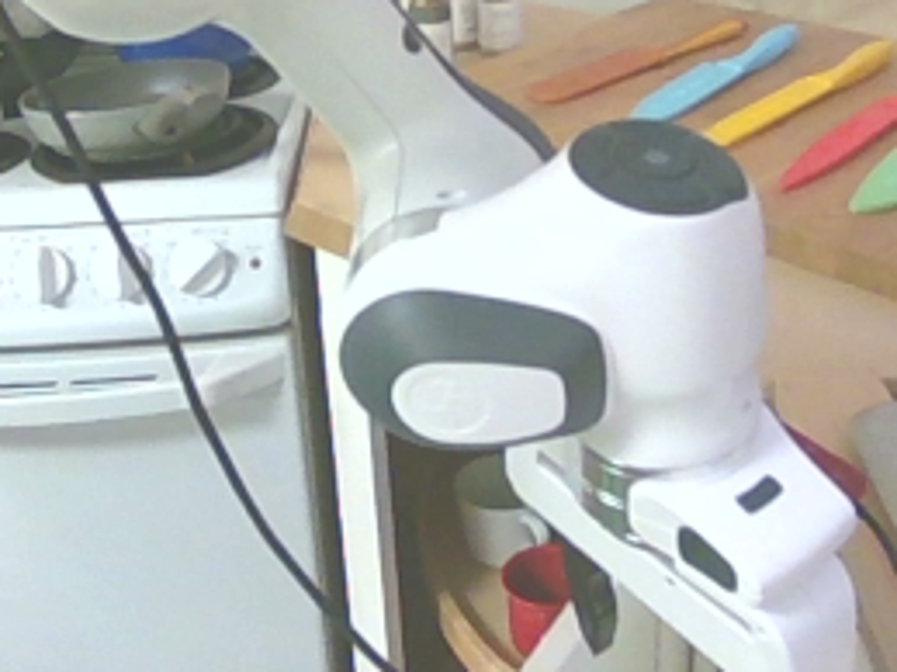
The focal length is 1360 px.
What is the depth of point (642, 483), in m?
0.577
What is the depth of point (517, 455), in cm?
71.0
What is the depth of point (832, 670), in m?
0.581
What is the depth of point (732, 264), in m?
0.521
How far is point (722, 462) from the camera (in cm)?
57.2
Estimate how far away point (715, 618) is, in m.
0.613
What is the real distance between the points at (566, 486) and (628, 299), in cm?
18.7
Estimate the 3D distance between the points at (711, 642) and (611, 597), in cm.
10.7
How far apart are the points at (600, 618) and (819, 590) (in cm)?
18.4
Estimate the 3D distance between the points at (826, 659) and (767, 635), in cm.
2.5
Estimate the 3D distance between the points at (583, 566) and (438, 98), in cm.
27.2
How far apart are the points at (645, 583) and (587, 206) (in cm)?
23.3
